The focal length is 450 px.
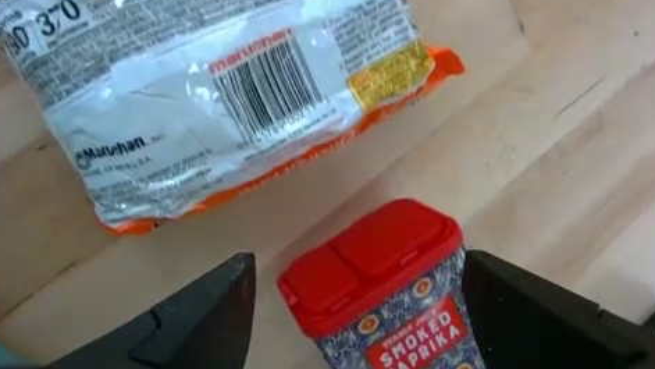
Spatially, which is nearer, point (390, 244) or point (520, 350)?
point (520, 350)

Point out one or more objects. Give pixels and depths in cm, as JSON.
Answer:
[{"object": "orange-and-silver noodle packet", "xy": [206, 61], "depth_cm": 12.3}, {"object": "red lid", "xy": [370, 262], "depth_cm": 15.5}]

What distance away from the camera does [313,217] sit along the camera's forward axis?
0.19 m

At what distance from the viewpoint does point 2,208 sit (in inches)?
5.78

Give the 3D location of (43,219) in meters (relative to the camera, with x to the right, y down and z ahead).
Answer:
(-0.097, 0.012, 0.152)

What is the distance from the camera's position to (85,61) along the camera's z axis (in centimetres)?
11.5

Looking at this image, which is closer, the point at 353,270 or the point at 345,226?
the point at 353,270

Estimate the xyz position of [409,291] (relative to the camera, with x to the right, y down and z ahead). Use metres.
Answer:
(0.028, 0.036, 0.153)

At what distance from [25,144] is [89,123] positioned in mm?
43

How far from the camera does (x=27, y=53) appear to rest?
0.11m

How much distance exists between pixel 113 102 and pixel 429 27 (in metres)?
0.13

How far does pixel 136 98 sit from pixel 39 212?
0.07 meters

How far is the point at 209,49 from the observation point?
4.81 inches

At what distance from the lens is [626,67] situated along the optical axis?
0.23m

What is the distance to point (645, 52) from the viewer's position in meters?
0.23

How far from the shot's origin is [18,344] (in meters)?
0.16

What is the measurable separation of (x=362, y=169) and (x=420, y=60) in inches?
2.07

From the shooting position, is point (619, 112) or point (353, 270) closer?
point (353, 270)
